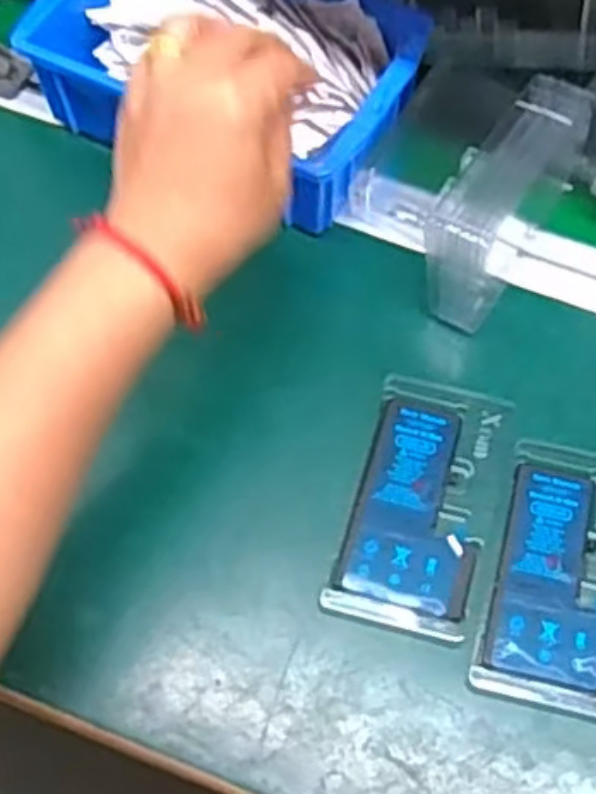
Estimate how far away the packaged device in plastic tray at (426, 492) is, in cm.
49.5
